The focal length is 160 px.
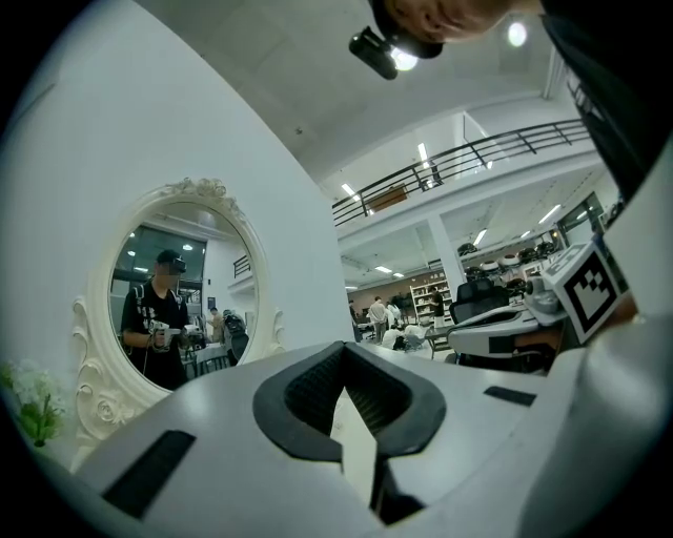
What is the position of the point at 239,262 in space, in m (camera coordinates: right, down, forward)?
(-0.354, -0.027, 0.507)

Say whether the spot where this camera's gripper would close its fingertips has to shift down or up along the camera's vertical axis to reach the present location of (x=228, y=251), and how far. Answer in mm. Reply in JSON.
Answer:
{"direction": "up", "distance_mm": 116}

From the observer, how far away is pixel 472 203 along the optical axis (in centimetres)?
206.0

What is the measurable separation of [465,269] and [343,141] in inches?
166.62

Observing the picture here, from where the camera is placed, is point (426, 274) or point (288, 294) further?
point (426, 274)

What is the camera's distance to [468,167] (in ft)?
7.893

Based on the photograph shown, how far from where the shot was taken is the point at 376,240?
3.065 metres

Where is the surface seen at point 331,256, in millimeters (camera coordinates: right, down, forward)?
(-50, -87, 1062)

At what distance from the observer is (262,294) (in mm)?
518

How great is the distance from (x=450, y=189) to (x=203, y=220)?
10.359 feet

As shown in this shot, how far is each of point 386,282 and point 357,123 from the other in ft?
16.196

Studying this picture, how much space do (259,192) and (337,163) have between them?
442.5cm

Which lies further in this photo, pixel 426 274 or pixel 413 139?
pixel 426 274

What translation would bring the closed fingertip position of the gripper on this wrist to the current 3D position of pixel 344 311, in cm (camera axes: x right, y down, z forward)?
(2.6, 21.8, 89.4)

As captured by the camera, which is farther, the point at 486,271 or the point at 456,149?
the point at 456,149

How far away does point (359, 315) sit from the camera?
525.0cm

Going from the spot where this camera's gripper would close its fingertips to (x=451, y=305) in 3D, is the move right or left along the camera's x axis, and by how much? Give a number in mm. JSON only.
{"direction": "right", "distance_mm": 1001}

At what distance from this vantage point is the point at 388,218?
277.1 centimetres

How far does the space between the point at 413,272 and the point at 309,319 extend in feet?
18.267

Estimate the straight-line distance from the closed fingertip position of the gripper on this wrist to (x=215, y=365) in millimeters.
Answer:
483

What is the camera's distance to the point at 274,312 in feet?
1.751

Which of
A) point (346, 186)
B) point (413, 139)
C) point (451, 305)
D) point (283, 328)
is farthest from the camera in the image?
point (346, 186)

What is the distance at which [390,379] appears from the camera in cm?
5.9

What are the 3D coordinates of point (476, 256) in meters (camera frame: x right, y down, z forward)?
(2.309, -0.217, 2.164)

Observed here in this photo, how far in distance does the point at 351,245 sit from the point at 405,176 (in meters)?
1.968

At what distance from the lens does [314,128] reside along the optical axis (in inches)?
131.83

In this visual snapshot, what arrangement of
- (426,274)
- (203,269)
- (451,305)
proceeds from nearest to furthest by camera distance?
(203,269) → (451,305) → (426,274)
